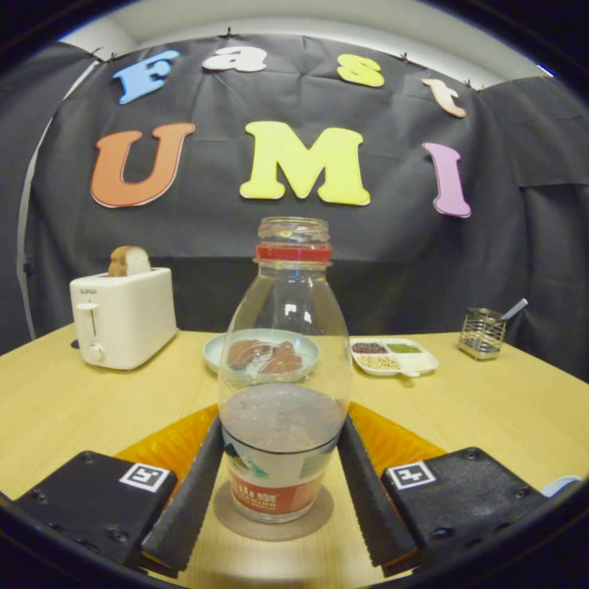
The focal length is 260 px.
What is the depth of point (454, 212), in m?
0.657
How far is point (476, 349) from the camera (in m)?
0.433
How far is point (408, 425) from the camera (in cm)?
25.1
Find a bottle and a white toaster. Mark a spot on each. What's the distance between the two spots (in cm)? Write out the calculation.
Bottle: pixel (283, 377), depth ≈ 9.6 cm
White toaster: pixel (119, 303), depth ≈ 36.5 cm
Gap in the image plane ≈ 25.5 cm
Depth gap = 36.5 − 9.6 = 26.9 cm
Total distance = √(gap in the image plane² + depth gap²) = √(25.5² + 26.9²) = 37.1 cm
